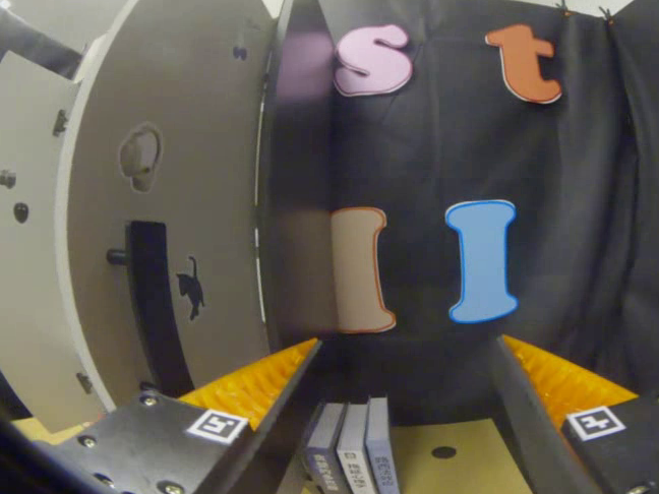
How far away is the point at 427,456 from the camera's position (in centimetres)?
63.8

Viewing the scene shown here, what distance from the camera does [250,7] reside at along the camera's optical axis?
0.972ft

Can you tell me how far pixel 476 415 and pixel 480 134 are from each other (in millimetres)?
842

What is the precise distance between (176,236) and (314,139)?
38.4 cm

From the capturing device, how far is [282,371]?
127 millimetres

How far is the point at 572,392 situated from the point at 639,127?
0.88m

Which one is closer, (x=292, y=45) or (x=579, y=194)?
(x=292, y=45)

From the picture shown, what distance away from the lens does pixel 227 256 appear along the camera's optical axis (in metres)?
0.32

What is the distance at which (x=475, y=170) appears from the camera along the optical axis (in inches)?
25.30

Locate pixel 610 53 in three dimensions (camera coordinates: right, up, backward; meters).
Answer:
(0.750, 0.609, -0.490)

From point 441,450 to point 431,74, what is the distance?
1.07 metres

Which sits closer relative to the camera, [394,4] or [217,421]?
[217,421]

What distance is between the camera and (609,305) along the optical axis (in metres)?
0.59

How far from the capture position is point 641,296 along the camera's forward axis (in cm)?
51.3

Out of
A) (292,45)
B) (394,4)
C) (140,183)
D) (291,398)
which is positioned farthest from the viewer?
(394,4)

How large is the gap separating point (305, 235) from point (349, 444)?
0.38 metres

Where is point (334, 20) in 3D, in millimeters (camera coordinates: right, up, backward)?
(-31, 683, -687)

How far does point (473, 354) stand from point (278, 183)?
0.63m

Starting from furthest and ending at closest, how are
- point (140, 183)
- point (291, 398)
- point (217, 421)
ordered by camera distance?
point (140, 183) > point (291, 398) > point (217, 421)

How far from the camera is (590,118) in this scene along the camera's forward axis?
54.4 centimetres

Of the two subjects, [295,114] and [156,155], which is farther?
[295,114]

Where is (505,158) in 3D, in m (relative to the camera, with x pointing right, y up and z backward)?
(0.390, 0.224, -0.625)

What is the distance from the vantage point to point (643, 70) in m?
0.41
